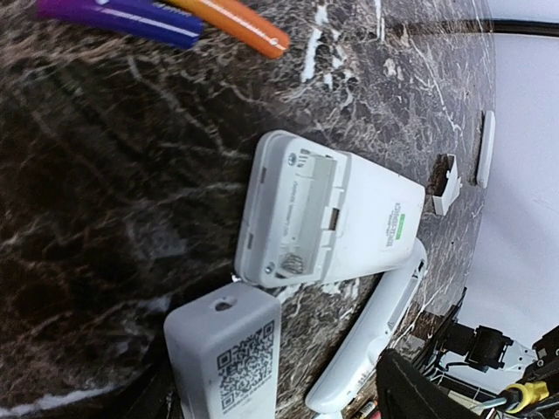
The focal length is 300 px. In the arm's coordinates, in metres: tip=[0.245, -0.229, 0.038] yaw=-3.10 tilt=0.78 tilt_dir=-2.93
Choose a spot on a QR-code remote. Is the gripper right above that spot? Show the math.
QR-code remote: pixel (243, 366)
Where the gripper would land: (268, 361)
Offset right in the picture ≈ -0.011 m
Offset up in the picture ≈ 0.006 m
Picture right, in the arm's axes = (cos(yaw), sin(yaw)) = (cos(-3.10), sin(-3.10)) = (-0.999, -0.042)
Picture up, in the arm's axes = (-sin(yaw), cos(yaw)) = (0.042, -0.999)
Move = offset right × picture right + offset up × picture up = -0.011 × (-0.999, -0.042) + 0.006 × (0.042, -0.999) = (0.011, -0.006) m
Target = tip + move = (0.245, -0.229) + (0.011, -0.006) = (0.256, -0.235) m
Distance to move = √(0.011² + (-0.006)²) = 0.013 m
Lined up (within 0.02 m)? 0.013 < 0.02, so yes
